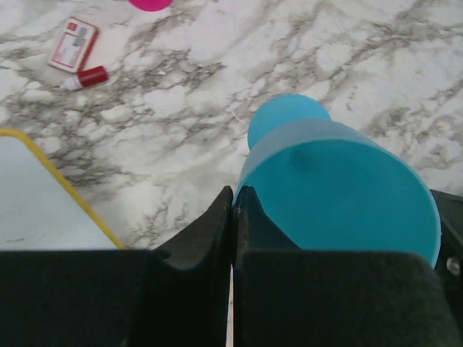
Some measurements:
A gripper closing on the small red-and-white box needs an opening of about 4.0 cm.
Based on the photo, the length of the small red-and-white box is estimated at 6.9 cm.
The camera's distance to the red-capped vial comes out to 41.9 cm.
